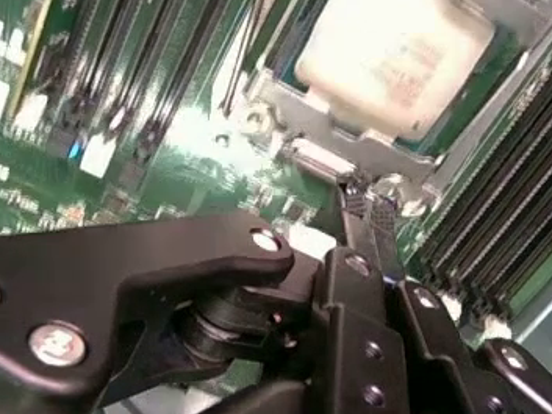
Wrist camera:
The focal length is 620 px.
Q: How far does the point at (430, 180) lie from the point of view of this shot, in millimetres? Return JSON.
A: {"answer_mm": 188}
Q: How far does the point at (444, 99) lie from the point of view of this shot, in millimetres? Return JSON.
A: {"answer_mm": 170}
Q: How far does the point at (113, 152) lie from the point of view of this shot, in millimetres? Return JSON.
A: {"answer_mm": 173}
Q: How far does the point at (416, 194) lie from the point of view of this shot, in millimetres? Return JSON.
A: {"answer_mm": 188}
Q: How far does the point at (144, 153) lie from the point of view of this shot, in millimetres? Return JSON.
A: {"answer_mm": 179}
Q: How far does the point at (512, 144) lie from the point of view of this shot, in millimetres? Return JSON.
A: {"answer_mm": 182}
